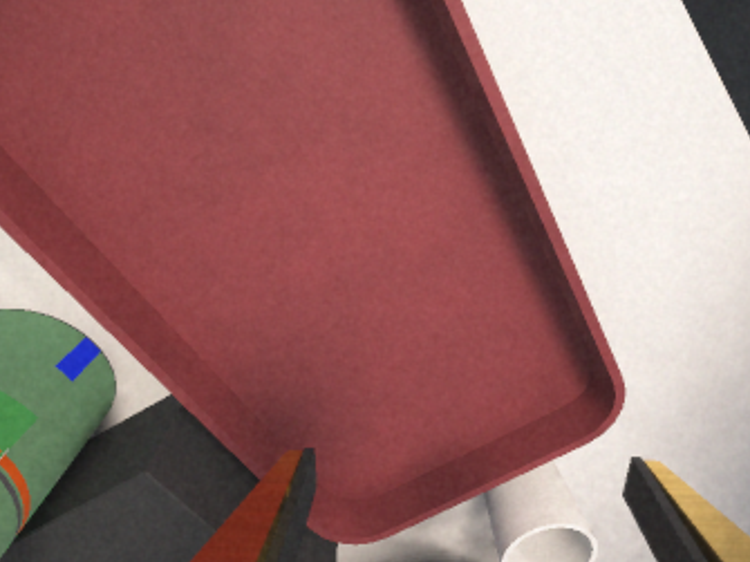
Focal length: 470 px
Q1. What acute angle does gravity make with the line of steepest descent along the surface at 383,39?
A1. 90 deg

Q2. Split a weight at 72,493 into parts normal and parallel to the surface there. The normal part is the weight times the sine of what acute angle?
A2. 0 deg

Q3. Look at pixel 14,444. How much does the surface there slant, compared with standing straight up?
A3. 0 deg

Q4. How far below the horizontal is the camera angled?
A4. 66 deg

